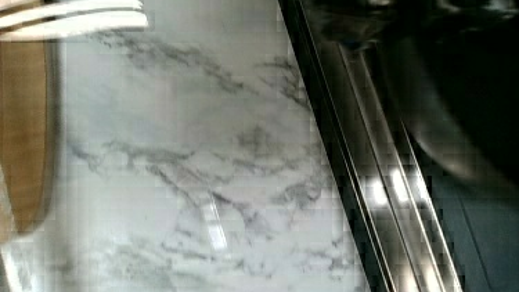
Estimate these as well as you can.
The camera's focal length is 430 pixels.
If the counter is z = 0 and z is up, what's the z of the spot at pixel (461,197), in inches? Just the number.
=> 1.3
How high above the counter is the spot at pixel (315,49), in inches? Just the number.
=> 1.5
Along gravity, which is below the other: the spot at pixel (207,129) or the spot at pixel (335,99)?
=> spot at pixel (207,129)
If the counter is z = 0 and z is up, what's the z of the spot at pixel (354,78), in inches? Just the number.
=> 1.6
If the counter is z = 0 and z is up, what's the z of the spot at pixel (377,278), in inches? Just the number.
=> 1.3
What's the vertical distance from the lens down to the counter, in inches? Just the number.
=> 8.4
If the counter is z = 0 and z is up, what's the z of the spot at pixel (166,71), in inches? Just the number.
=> 0.0
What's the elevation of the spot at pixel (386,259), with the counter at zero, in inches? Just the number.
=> 1.5
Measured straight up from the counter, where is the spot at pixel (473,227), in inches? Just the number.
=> 1.2
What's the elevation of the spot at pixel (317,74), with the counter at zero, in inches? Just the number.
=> 1.4
